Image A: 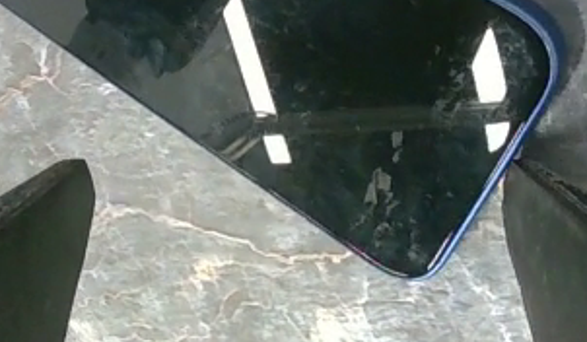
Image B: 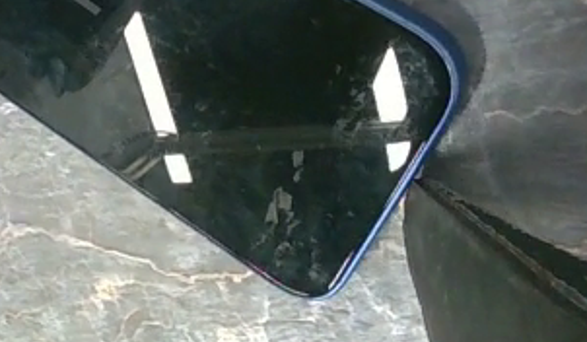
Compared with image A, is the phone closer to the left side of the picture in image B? yes
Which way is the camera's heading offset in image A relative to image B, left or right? left
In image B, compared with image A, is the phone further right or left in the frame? left
